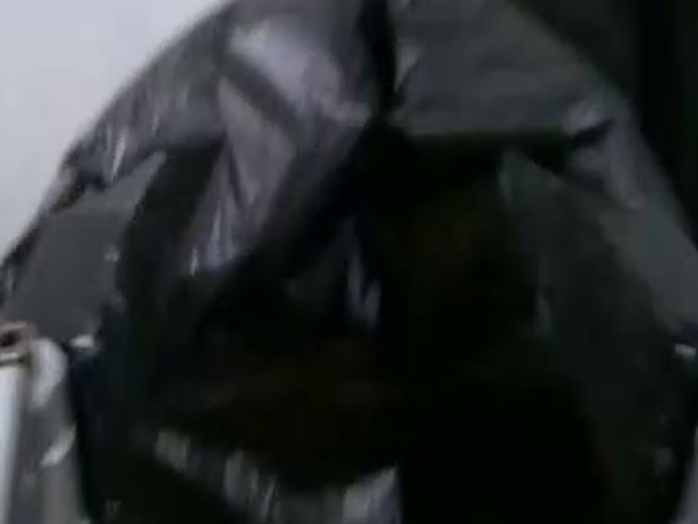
Prompt: Is the spot at (696, 207) less than 10 inches out from the lens? True or false?
Response: False.

Prompt: Depth estimate for the spot at (1, 96), please. (in inches) Tell me briefly.
Response: The spot at (1, 96) is at a depth of 23.7 inches.

Prompt: For this image, determine the depth of the spot at (589, 23). (in inches) Tell me briefly.
Response: The camera sees the spot at (589, 23) at a depth of 15.6 inches.

Prompt: does the spot at (668, 45) sit closer to the lens than the spot at (29, 61) does
True or false?
Response: True.

Prompt: Between the spot at (29, 61) and the spot at (1, 96), what's the distance (inches)? Tell me briefly.
Response: Straight-line distance, the spot at (29, 61) to the spot at (1, 96): 2.1 inches.

